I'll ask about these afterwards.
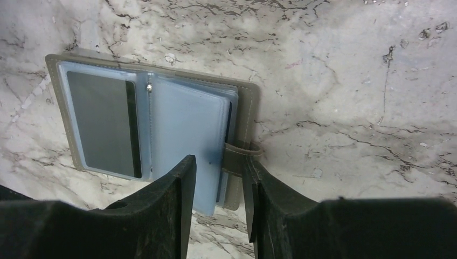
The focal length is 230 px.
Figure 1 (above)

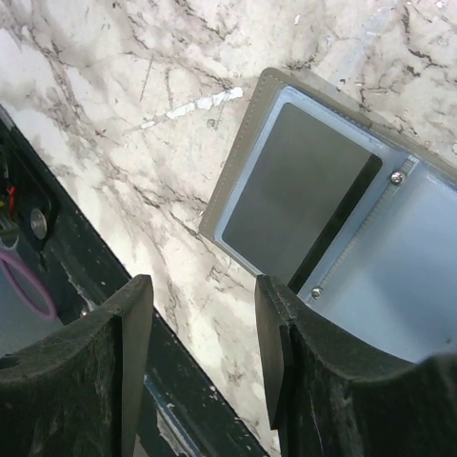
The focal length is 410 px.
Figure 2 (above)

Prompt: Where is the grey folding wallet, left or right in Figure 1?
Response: Left.

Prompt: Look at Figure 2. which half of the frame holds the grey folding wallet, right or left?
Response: Right.

